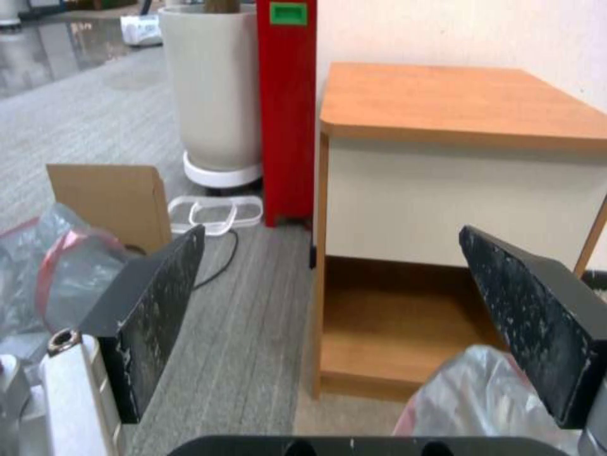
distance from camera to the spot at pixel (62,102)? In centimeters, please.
202.0
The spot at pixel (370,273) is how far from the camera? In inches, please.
31.3
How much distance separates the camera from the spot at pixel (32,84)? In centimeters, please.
234.1
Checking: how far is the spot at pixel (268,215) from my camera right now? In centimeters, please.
104.6
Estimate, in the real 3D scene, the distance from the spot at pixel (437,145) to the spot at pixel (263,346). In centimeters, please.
50.7
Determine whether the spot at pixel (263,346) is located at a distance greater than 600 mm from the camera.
yes
